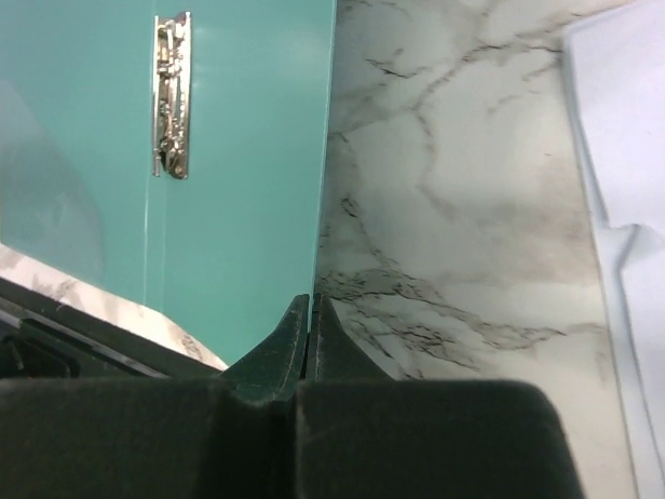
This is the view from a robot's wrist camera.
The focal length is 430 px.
Prompt: nearer the camera? the point at (x=488, y=308) or the folder seen at (x=242, y=152)
Response: The point at (x=488, y=308).

Prompt: Estimate how far from the lens the point at (x=231, y=170) is. In meters, please.
Response: 0.249 meters.

Prompt: How far back from the lens is the point at (x=22, y=108)? In meters, please.
Response: 0.378 meters.

Prompt: What's the as-the-crow-flies distance from the folder seen at (x=242, y=152) to the point at (x=231, y=170)? In meters, please.
Response: 0.013 meters.

Prompt: is the point at (x=414, y=204) closer than 0.4 meters to the camera
Return a boolean.
Response: True

